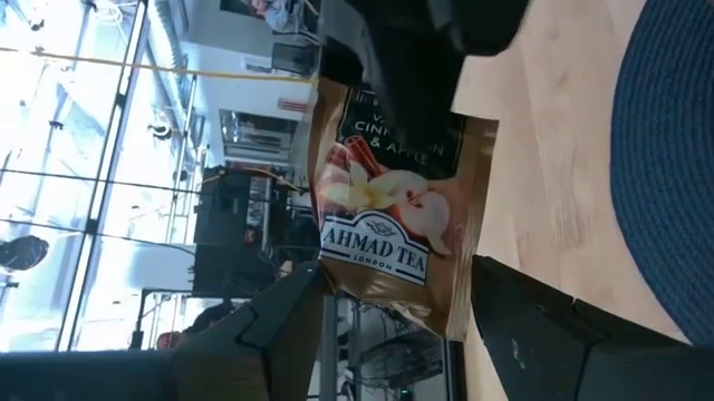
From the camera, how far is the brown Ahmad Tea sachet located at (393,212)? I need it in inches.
4.3

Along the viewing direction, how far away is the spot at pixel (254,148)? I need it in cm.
522.4

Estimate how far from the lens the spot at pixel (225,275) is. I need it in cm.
274.6

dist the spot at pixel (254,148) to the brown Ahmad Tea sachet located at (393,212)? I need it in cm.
540.1

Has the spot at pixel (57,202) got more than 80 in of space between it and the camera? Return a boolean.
true

